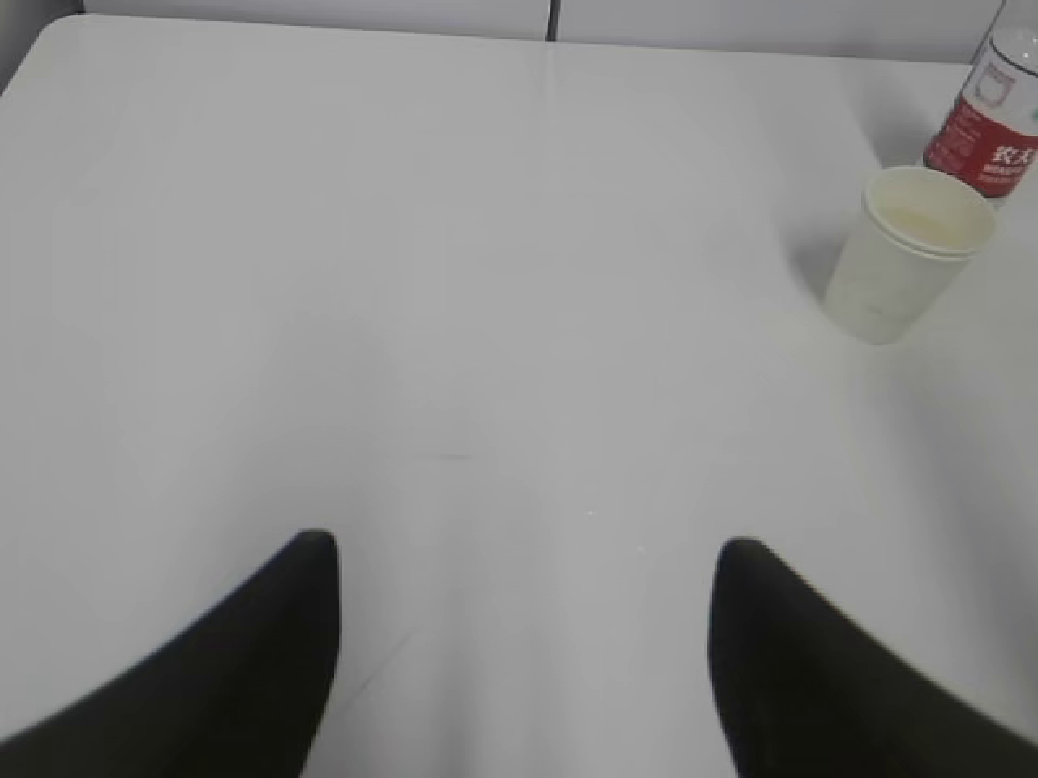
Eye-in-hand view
the cup span across (centimeters): 5.8
